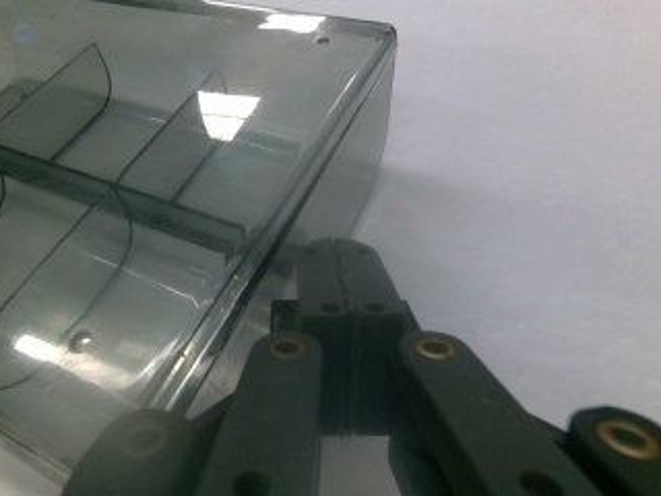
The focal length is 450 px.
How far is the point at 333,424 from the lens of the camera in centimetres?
7.6

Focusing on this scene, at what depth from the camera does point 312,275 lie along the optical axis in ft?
0.280

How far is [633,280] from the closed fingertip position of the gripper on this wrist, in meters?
0.087

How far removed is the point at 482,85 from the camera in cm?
18.4

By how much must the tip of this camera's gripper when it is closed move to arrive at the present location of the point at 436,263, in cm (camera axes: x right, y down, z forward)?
(3.2, -0.2, 2.4)

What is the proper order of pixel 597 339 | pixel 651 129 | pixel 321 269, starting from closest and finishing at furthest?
pixel 321 269, pixel 597 339, pixel 651 129

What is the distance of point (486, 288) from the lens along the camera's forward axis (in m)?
0.132

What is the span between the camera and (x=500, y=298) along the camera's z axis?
0.130 meters

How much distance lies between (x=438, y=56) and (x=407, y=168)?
0.068 m

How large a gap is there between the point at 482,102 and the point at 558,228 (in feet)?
0.204

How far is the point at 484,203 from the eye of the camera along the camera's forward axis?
149 millimetres

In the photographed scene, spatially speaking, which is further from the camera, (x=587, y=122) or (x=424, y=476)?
(x=587, y=122)

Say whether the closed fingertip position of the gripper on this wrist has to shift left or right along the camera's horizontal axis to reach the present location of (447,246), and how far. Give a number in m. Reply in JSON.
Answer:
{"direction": "right", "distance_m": 0.036}

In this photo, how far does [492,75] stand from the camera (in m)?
0.187

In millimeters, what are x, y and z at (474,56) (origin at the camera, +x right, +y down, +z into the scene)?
(60, -81, 195)

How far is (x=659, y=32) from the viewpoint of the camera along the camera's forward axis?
0.197 metres

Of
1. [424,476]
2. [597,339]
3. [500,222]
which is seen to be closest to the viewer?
[424,476]

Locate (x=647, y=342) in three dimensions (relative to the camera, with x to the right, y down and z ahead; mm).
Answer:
(81, 24, 122)

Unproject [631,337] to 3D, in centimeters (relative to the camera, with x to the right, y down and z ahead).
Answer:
(7.7, 2.3, 12.2)

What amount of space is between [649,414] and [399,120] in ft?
0.387

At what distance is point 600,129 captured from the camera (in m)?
0.167

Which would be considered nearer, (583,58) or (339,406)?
(339,406)

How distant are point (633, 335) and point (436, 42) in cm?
14.2

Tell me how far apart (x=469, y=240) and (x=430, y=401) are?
0.090 metres

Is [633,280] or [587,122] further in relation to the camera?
[587,122]

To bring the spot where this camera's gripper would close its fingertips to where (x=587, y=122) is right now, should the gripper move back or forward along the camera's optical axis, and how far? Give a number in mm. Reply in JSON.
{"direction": "forward", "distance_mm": 57}

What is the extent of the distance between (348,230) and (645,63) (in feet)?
0.479
